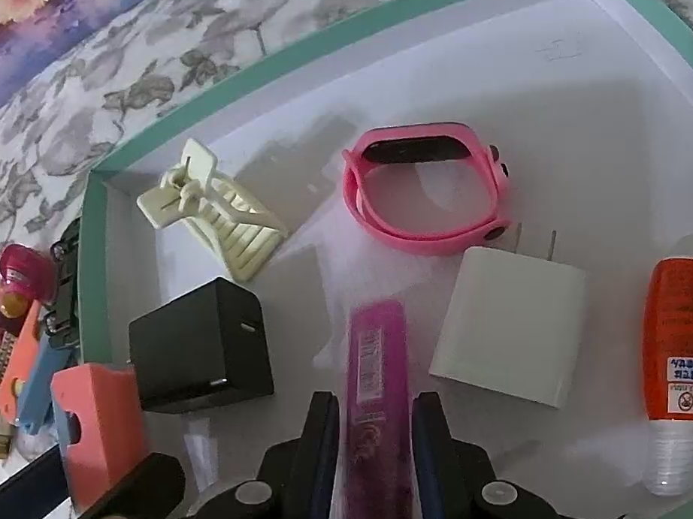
The span of the pink wristband from edge to edge is 0.06 metres.
The white charger at (517, 312) is at a depth of 0.13 metres.
